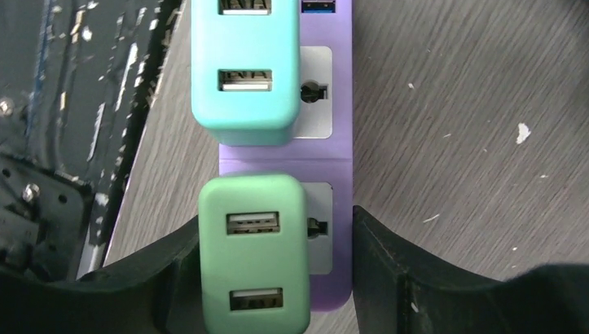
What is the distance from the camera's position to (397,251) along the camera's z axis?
0.091m

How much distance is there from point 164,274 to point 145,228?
0.170 meters

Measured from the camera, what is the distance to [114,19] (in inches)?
7.62

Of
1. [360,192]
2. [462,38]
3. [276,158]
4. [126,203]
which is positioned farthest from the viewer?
[126,203]

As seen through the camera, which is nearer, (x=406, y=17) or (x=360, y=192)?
(x=406, y=17)

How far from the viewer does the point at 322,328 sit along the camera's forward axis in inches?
9.29

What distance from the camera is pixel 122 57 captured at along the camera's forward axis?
0.200 metres

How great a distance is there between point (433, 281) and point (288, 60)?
0.055 meters

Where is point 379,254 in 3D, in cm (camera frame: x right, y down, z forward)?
(2.2, 2.3, 9.2)

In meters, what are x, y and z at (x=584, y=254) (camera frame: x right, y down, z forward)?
(0.163, 0.049, 0.196)

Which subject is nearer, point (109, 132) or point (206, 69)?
point (206, 69)

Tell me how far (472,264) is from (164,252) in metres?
0.185

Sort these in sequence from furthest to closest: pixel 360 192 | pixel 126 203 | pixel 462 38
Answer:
pixel 126 203
pixel 360 192
pixel 462 38

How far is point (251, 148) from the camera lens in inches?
4.82

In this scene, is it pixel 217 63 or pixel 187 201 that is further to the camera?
pixel 187 201

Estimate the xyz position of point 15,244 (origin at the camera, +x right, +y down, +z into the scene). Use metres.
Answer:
(-0.193, 0.054, 0.240)

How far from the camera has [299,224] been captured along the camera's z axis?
8.2 cm

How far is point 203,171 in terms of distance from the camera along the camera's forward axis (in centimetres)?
21.4

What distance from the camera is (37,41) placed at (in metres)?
0.201

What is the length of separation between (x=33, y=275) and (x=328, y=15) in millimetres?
255

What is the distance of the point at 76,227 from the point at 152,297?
202mm

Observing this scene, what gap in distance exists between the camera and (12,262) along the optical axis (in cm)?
23.5
